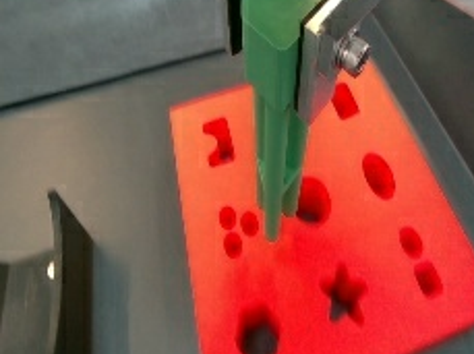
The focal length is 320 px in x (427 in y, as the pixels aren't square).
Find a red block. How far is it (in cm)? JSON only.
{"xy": [373, 268], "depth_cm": 25.8}
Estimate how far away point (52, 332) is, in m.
0.231
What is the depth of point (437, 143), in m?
0.372
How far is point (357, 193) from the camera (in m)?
0.290
